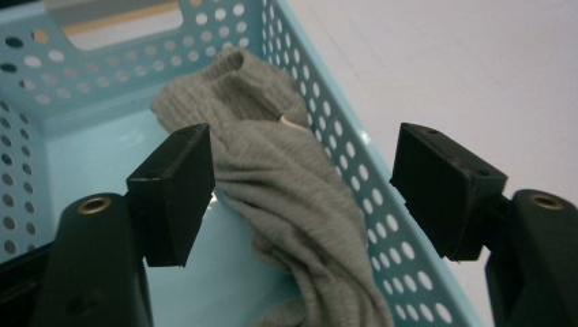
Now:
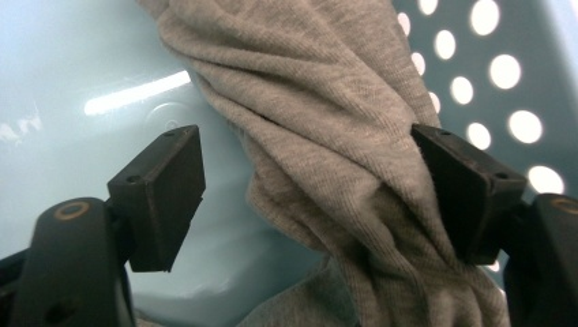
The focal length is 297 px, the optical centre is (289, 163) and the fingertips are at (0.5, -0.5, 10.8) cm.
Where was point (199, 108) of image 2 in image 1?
[221, 215]
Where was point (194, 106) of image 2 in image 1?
[218, 216]
